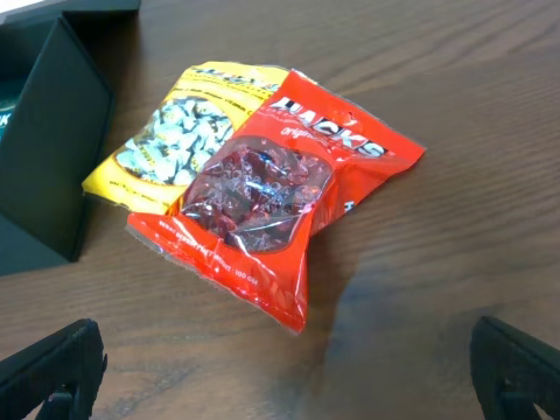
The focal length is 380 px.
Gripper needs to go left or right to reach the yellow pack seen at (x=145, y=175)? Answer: Left, no doubt.
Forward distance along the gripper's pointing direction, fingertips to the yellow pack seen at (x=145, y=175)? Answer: 0.169 m in the pointing direction.
